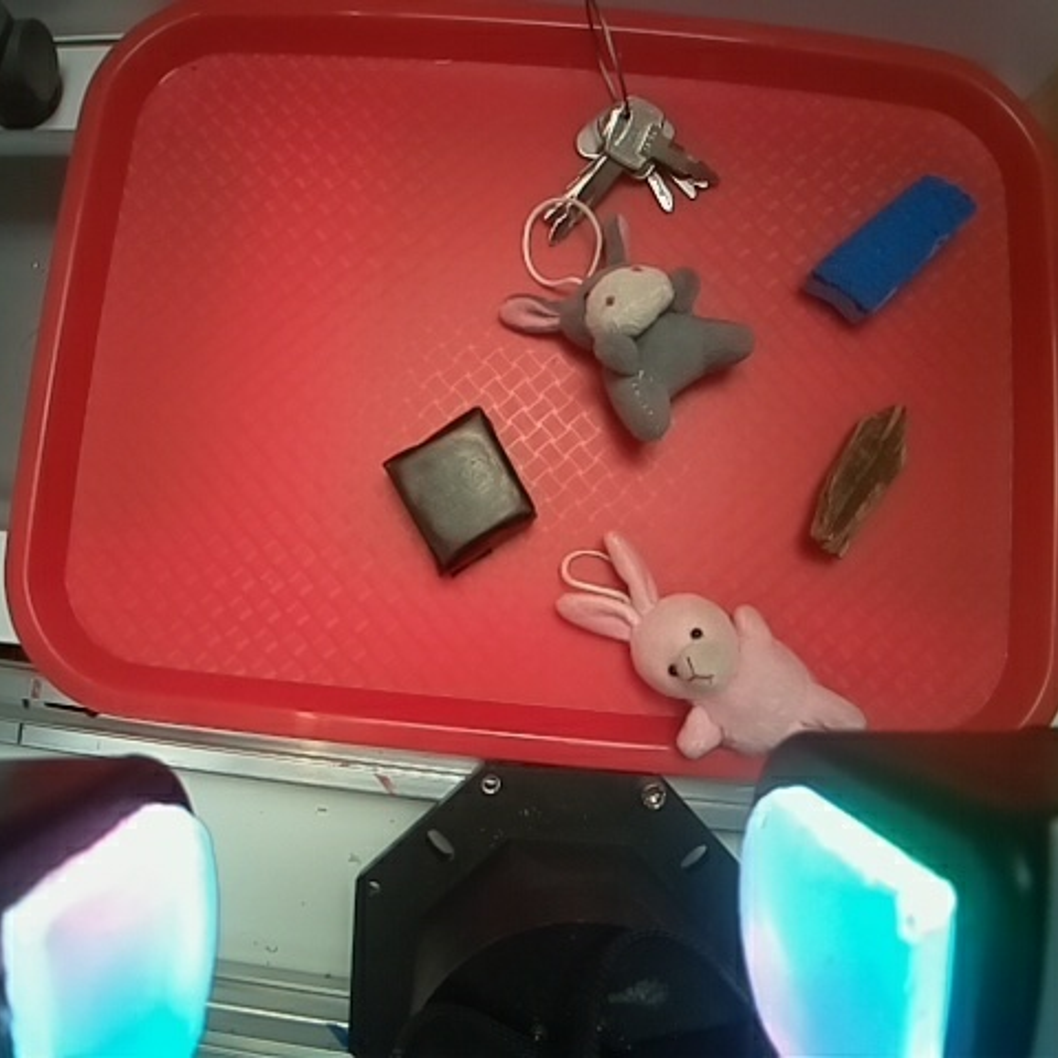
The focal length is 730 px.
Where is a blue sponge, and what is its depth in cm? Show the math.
Location: (891, 247)
Edge pixels: (867, 223), (919, 275)
Size in pixels = sqrt((919 - 867)**2 + (275 - 223)**2) = 74 px
True size ~ 2.9 cm
Distance from the camera = focal length * true size / size in pixels = 730 * 2.9 / 74 = 28.6 cm
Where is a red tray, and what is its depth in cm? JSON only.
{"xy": [223, 331], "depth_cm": 30.0}
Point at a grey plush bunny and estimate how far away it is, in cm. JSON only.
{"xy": [651, 331], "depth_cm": 26.1}
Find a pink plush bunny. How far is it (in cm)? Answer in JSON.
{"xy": [713, 655], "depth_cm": 25.1}
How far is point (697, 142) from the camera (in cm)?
30.1
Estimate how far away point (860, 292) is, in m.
0.27
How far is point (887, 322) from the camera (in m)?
0.29
